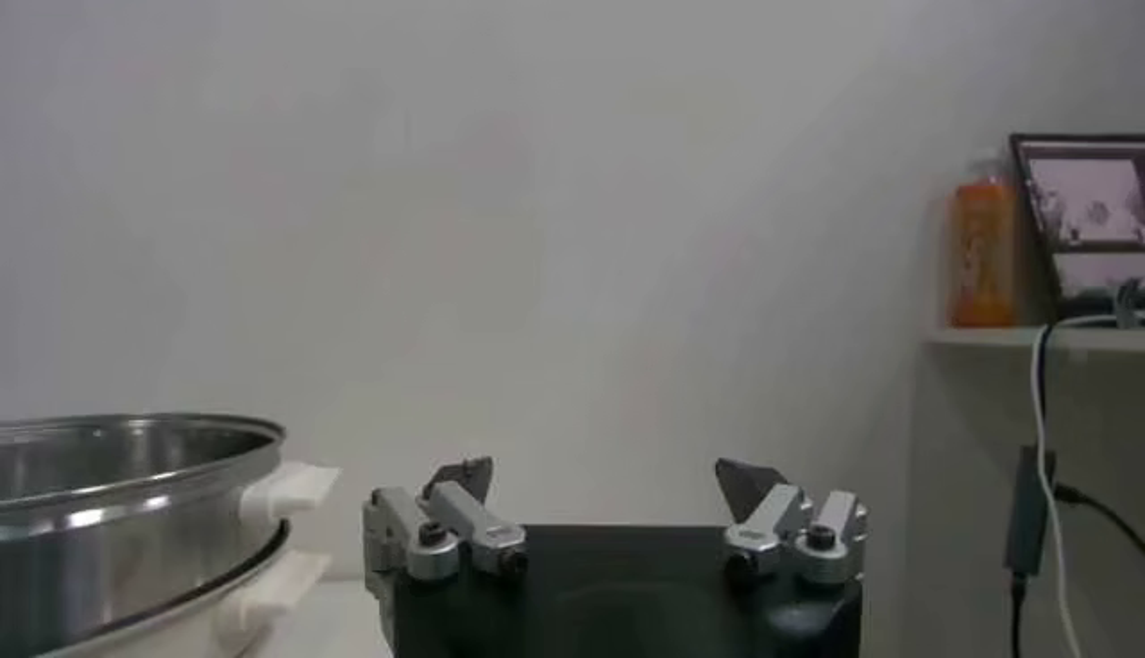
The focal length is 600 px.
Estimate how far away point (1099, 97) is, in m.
0.832
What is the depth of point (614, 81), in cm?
72.1
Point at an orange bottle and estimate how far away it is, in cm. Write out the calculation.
Location: (984, 197)
Edge pixels: (952, 240), (1013, 240)
Apparent size = 1013 - 952 = 61 px
Real size ≈ 7.5 cm
Depth = focal length × real size / apparent size = 600 × 7.5 / 61 = 73.8 cm
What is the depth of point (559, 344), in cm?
70.3
